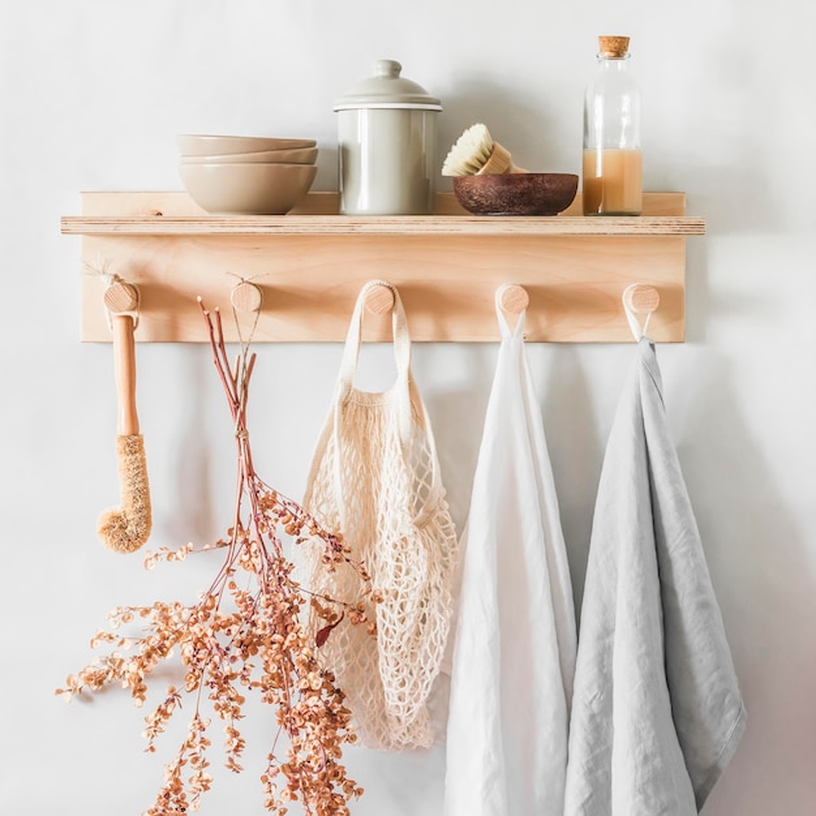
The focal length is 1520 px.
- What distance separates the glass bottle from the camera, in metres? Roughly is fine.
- roughly 1.6m
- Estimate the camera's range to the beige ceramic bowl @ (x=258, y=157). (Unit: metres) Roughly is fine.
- roughly 1.5m
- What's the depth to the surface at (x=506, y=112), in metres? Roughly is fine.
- roughly 1.6m
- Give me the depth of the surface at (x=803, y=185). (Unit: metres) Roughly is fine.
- roughly 1.7m
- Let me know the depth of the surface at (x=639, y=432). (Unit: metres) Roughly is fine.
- roughly 1.6m
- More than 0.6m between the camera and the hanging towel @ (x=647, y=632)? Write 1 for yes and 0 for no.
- 1
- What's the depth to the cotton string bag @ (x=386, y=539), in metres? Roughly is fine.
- roughly 1.6m
